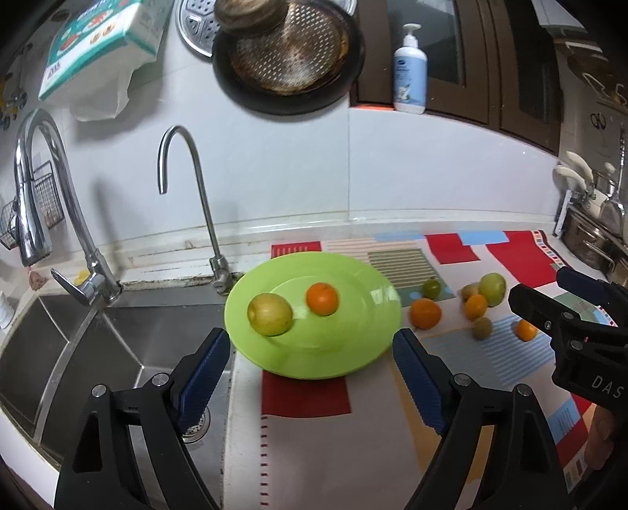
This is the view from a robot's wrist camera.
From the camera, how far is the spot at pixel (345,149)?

14.1 in

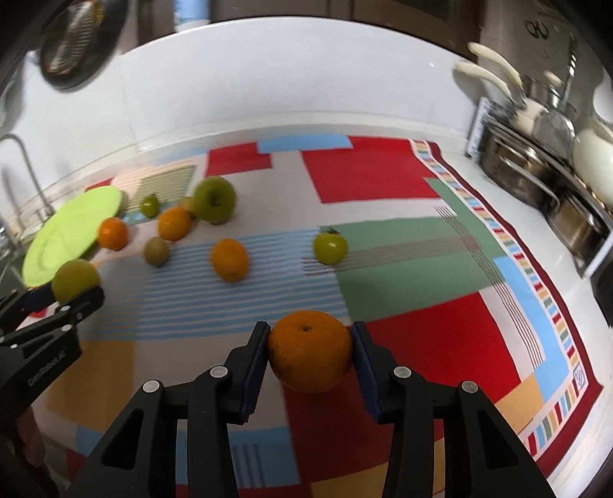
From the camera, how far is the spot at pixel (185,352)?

5.6 in

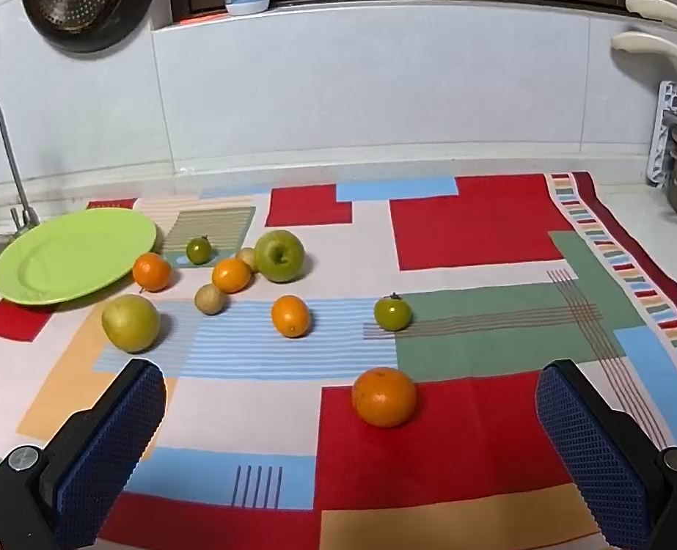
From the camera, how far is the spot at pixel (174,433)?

11.3 in

